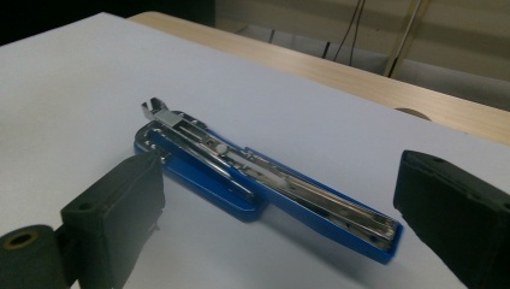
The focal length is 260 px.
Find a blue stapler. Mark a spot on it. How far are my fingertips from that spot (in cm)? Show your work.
Where the fingertips would meet: pixel (275, 159), depth ≈ 11.2 cm
Blue stapler: pixel (238, 178), depth ≈ 18.4 cm
Forward = object depth - fingertip depth = 18.4 - 11.2 = 7.2 cm
Right of the fingertips ≈ -2.0 cm
Down from the fingertips ≈ 1.8 cm
Distance = √(forward² + right² + down²) = √(7.2² + (-2.0)² + 1.8²) = 7.7 cm
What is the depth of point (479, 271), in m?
0.06
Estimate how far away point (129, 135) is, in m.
0.25
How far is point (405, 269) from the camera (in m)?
0.16
